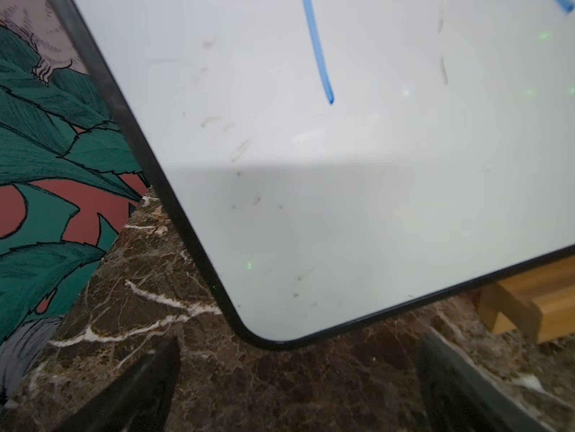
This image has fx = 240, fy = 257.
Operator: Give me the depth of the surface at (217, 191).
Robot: 0.081 metres.
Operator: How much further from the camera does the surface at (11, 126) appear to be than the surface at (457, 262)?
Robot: 0.140 metres.
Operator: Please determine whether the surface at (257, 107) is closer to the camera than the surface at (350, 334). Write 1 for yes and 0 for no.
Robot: 1
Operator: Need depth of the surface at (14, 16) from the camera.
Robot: 0.250 metres.
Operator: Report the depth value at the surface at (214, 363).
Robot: 0.170 metres.
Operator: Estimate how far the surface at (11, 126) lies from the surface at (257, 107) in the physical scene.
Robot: 0.315 metres.
